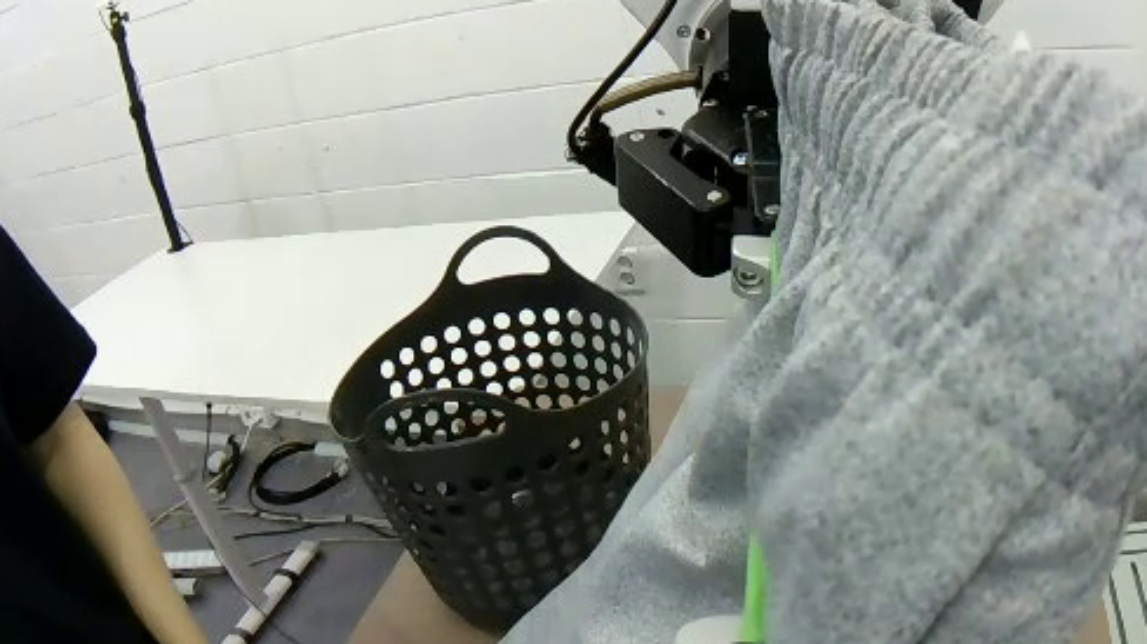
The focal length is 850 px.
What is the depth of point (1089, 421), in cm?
7.0
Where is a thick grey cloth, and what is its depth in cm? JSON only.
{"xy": [1030, 262], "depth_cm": 7.4}
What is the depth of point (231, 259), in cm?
154.7
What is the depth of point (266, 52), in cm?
185.6
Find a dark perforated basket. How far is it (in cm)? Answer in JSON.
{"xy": [525, 461], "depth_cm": 52.4}
